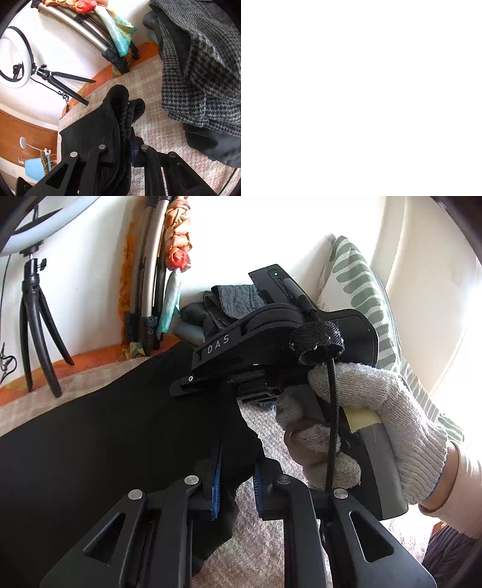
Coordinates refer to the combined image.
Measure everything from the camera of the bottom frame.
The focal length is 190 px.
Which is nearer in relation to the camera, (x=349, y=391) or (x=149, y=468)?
(x=349, y=391)

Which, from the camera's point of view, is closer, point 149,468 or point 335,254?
point 149,468

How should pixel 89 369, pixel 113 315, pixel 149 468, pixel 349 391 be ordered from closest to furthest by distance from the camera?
pixel 349 391 < pixel 149 468 < pixel 89 369 < pixel 113 315

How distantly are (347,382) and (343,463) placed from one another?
0.04 meters

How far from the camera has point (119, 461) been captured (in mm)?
128

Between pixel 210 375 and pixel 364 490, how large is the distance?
0.426ft

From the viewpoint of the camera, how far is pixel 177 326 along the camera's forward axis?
14.09 inches

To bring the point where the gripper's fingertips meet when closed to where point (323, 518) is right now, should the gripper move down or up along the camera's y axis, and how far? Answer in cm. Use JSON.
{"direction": "down", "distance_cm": 1.7}

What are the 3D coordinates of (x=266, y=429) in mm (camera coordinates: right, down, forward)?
(35, 40, 224)

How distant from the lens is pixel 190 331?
1.096ft

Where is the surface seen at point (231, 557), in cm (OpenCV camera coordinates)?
(-0.5, 12.9, 10.9)

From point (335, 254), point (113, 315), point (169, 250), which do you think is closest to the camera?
point (169, 250)

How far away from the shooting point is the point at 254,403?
245 mm

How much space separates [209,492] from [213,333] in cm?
24.5

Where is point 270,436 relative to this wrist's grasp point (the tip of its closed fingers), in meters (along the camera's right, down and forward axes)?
(0.039, 0.013, 0.085)

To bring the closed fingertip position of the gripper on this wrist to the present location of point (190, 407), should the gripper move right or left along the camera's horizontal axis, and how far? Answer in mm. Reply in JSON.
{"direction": "left", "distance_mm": 43}

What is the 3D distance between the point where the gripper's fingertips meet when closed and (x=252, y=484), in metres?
0.06

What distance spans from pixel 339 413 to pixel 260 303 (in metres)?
0.30

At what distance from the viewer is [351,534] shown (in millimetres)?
42

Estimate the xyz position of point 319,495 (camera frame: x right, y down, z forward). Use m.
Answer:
(0.035, 0.043, 0.067)

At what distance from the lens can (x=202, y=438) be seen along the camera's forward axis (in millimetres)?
144

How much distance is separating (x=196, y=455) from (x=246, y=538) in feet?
0.28

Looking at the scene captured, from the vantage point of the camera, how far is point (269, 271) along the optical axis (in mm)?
131

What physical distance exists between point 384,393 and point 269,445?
14.7 centimetres

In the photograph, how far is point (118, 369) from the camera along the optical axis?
23.8cm

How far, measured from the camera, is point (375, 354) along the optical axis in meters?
0.08

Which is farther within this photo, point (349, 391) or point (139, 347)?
point (139, 347)
